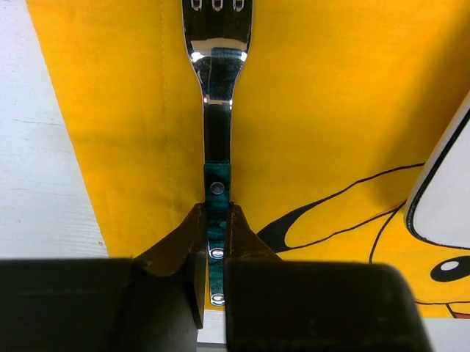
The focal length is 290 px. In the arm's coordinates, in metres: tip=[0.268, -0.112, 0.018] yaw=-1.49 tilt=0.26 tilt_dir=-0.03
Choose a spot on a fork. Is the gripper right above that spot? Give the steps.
Fork: at (218, 73)
Going straight down, the gripper lands at: (219, 211)
Gap right in the picture ≈ 0.001 m
Gap up in the picture ≈ 0.071 m
Picture right, in the arm's axes = (cos(yaw), sin(yaw)) = (cos(-1.49), sin(-1.49)) = (0.081, -0.997)
Picture up, in the arm's axes = (-sin(yaw), cos(yaw)) = (0.997, 0.081)
Move = gap right * picture right + gap up * picture up = 0.001 * (0.081, -0.997) + 0.071 * (0.997, 0.081) = (0.071, 0.005) m
New position = tip + move = (0.268, -0.112) + (0.071, 0.005) = (0.339, -0.107) m
Length of the move = sqrt(0.071^2 + 0.005^2) = 0.071 m
Lined up (within 0.02 m)? 0.071 >= 0.02, so no
